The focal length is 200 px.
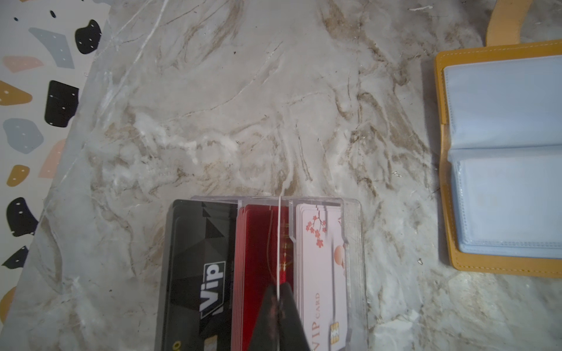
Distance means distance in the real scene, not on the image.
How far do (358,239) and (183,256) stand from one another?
12.6 centimetres

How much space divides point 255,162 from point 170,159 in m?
0.099

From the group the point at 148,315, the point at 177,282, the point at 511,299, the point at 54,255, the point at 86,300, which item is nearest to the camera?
the point at 177,282

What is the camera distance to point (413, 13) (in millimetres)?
178

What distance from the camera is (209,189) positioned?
0.200 m

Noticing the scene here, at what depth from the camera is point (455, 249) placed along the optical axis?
5.49 inches

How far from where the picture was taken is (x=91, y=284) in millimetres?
217

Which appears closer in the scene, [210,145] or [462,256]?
[462,256]

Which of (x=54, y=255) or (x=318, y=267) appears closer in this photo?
(x=318, y=267)

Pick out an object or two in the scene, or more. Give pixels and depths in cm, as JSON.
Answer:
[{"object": "red cards", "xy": [258, 243], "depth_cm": 12.5}]

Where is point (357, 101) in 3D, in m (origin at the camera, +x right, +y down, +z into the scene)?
(0.073, -0.070, 0.178)

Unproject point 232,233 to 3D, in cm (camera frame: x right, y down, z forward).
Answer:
(-3.1, 3.2, 13.9)

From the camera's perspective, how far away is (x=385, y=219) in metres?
0.159

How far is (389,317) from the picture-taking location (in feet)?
0.487

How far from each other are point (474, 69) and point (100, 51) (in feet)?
1.372

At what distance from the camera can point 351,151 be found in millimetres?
173

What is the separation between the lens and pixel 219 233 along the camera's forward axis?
0.133 m

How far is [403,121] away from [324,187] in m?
0.084
